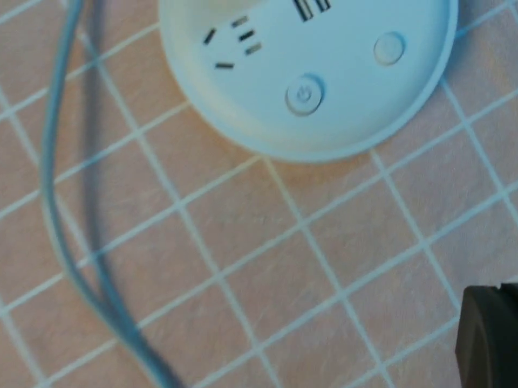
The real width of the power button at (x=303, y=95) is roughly 0.6 in.
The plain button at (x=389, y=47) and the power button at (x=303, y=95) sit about 1.7 in from each other.
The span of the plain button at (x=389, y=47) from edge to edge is 0.5 in.
